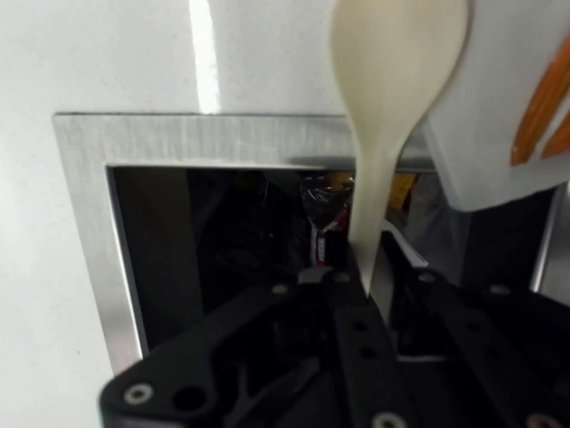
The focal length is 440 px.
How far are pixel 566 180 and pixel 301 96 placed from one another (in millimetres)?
88

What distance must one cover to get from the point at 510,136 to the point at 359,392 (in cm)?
9.5

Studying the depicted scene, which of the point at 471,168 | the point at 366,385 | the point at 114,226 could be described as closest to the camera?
the point at 366,385

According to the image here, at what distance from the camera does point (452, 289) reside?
0.418 ft

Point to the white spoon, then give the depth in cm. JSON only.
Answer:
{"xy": [397, 65], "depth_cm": 12.6}

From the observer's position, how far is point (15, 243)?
6.85 inches

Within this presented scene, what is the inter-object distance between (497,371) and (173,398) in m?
0.06

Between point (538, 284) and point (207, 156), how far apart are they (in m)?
0.13

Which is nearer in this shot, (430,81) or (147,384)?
(147,384)

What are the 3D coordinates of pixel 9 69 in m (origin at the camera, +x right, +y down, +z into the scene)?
(-0.093, -0.049, 0.146)

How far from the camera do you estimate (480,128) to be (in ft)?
0.44

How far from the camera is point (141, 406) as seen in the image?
8.1 cm

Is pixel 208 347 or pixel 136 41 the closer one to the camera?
pixel 208 347

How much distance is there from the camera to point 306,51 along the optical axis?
0.13 meters

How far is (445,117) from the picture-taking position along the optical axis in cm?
13.6

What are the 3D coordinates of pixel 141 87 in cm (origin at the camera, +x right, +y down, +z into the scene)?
(-4.8, -4.2, 14.4)

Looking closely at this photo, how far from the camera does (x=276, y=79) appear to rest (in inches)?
5.44

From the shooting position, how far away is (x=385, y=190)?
14.5 centimetres
